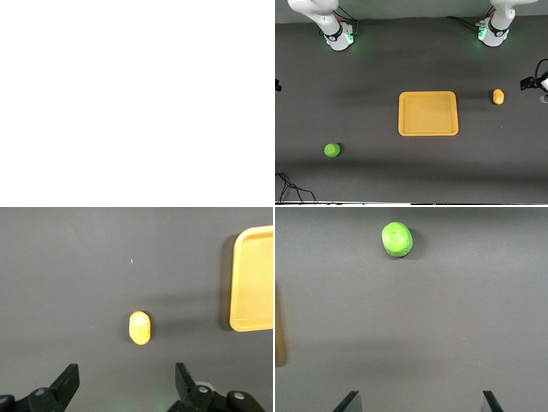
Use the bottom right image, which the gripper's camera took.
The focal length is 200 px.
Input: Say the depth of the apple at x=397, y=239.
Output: 456 mm.
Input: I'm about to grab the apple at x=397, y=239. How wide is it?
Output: 73 mm.
